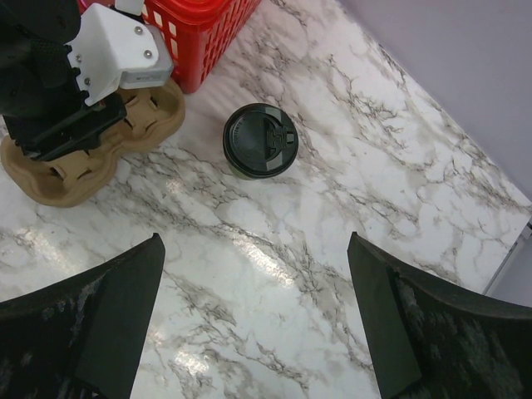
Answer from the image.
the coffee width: 3.4 inches
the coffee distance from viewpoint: 14.8 inches
